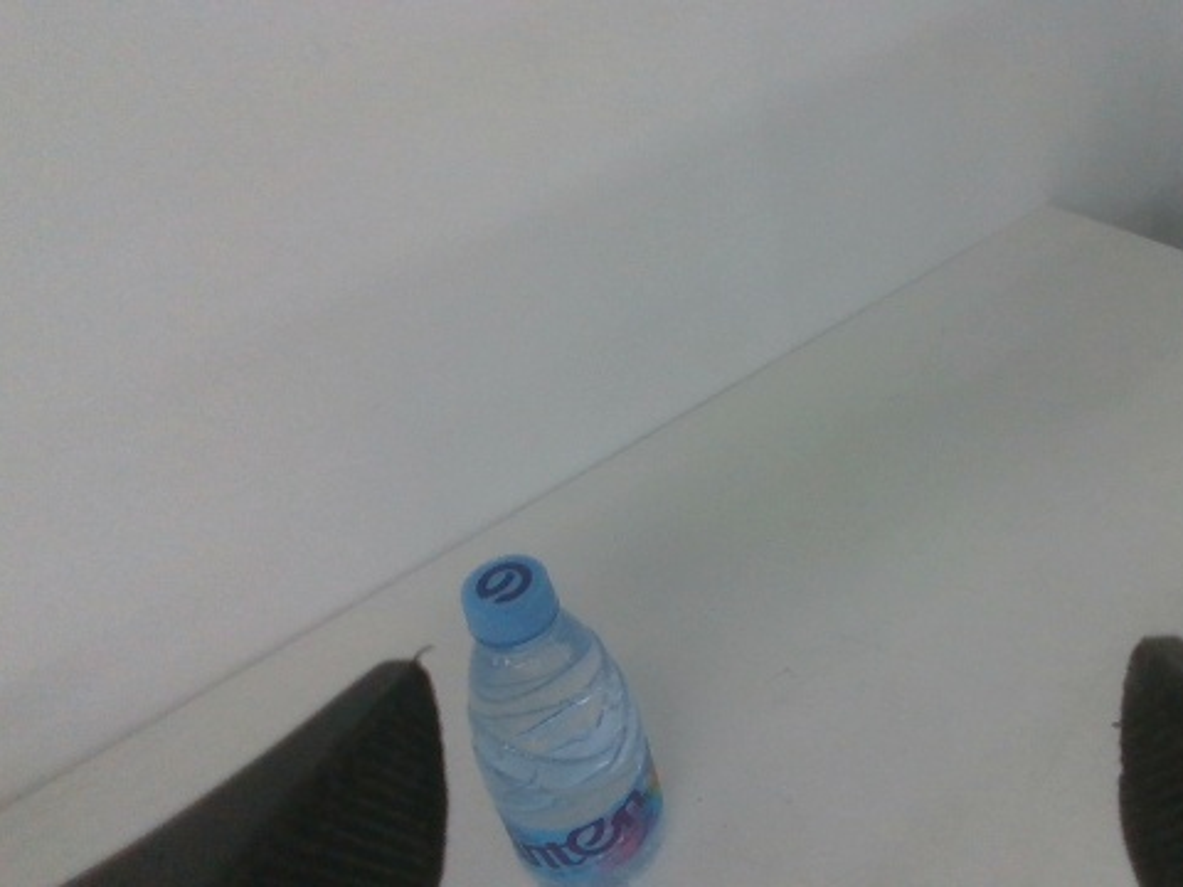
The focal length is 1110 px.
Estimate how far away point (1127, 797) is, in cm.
11.9
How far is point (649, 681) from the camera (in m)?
0.57
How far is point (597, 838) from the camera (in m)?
0.44
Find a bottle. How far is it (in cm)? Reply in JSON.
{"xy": [553, 710], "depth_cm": 40.4}
